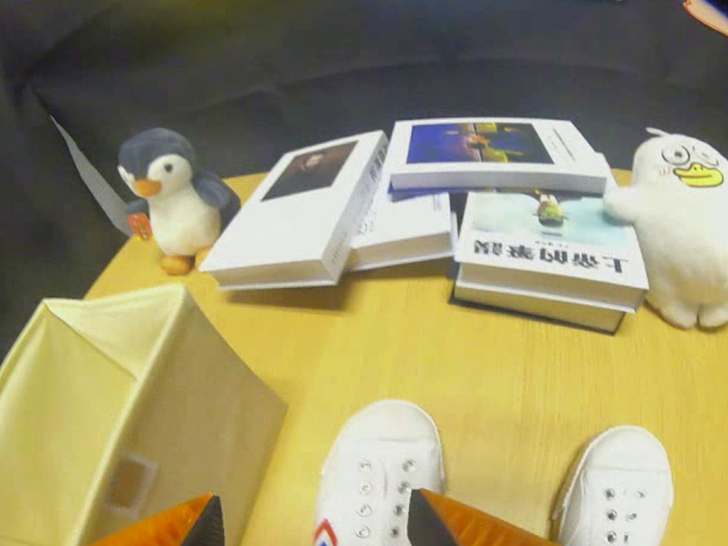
**Question:** I want to know how far the books at pixel (x=446, y=214) is from the camera.
1. 151 cm
2. 76 cm
3. 39 cm
**Answer:** 3.

**Question:** I want to know how far the round table at pixel (x=494, y=376) is from the camera.
1. 32 cm
2. 234 cm
3. 62 cm
4. 120 cm
**Answer:** 1.

**Question:** I want to know how far the spot at (x=456, y=96) is from the camera.
1. 31 cm
2. 57 cm
**Answer:** 2.

**Question:** I want to know how far the spot at (x=482, y=273) is from the camera.
1. 14 cm
2. 34 cm
3. 22 cm
**Answer:** 2.

**Question:** I want to know how far the spot at (x=184, y=528) is from the camera.
1. 16 cm
2. 51 cm
3. 28 cm
4. 9 cm
**Answer:** 4.

